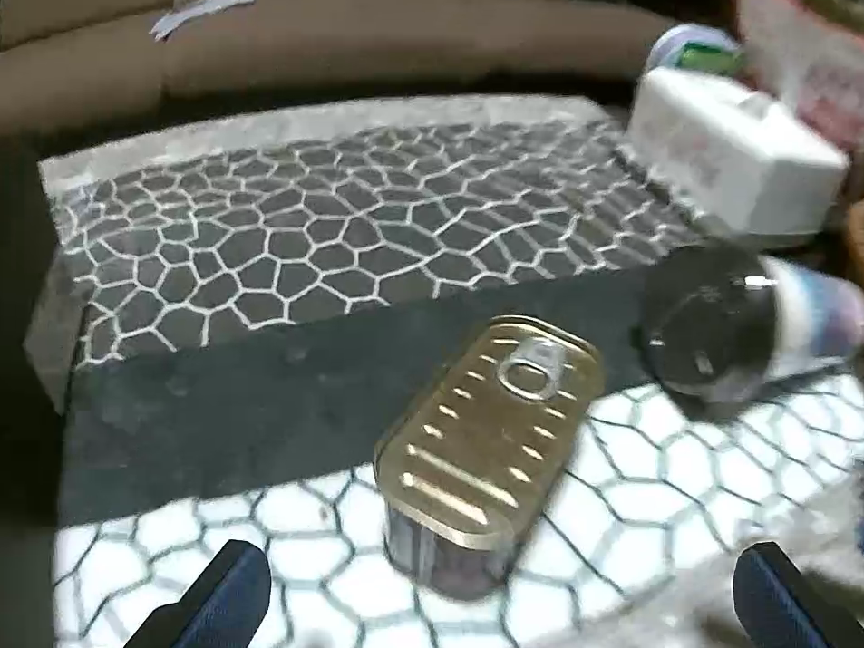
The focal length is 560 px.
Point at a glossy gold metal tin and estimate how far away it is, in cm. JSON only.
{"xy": [490, 437], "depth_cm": 17.7}
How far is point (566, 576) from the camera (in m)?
0.201
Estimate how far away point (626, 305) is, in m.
0.320
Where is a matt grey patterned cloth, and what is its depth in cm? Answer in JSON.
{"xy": [341, 228], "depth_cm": 33.3}
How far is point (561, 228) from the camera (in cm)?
36.7
